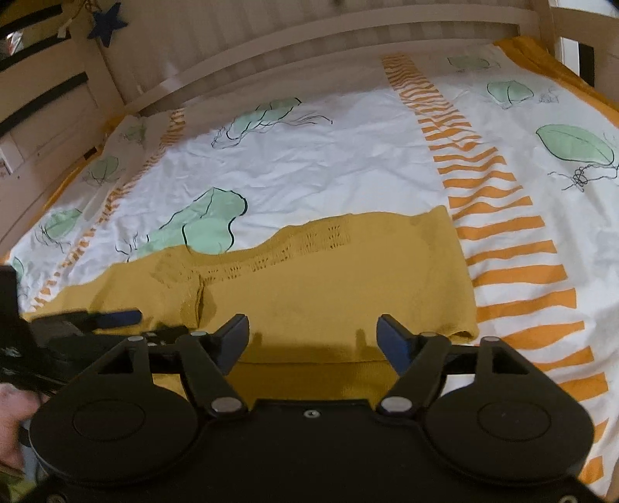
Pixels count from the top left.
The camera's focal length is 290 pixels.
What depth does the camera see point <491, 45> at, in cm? 60.2 centimeters
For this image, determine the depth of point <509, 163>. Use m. 0.282 meters
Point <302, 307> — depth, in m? 0.235 meters
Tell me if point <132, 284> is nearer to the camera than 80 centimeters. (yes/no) yes
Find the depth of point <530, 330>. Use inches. 6.2 inches
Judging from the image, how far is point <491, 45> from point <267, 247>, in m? 0.950 meters
